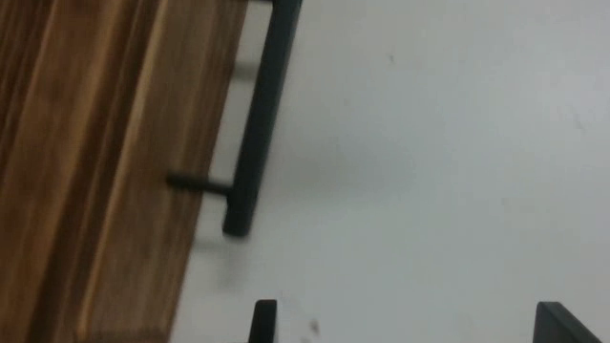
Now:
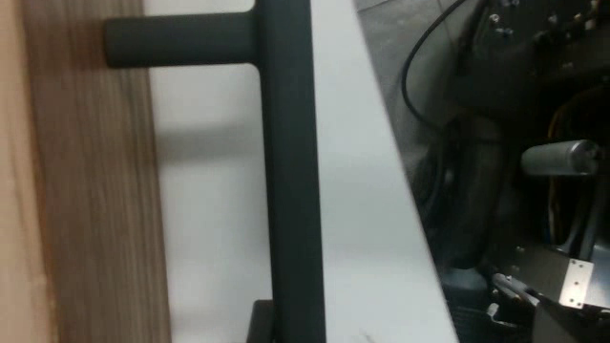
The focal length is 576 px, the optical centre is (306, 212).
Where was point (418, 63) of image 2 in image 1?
out of view
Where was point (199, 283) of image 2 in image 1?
[585, 197]
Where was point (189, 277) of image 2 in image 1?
[579, 191]
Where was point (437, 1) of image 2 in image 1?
out of view
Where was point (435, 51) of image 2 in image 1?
out of view
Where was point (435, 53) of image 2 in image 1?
out of view
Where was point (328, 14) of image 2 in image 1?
out of view
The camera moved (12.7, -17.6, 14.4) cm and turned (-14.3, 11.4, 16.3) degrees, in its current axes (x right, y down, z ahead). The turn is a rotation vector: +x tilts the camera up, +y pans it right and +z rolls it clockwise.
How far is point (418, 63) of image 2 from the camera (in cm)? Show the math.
Match in image 1: out of view, so can't triangulate
Depth ≈ 88.1 cm
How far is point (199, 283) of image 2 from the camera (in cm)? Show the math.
Match in image 1: (585, 197)
Lens distortion: small
Corrected for the turn = (585, 197) rotated by (14.3, -11.4, -16.3) degrees = (431, -5)
Shift in y = -5 − 283 = -288 px
Pixels from centre = -5 − 212 = -217 px
Depth = (focal length × move down − pixels from centre × move ahead) ÷ shift = (576 × (-17.6) − (-217) × 14.4) ÷ (-288) = (-10137.6 − (-3124.8)) ÷ (-288) = -7012.8 ÷ (-288) = 24.4 cm
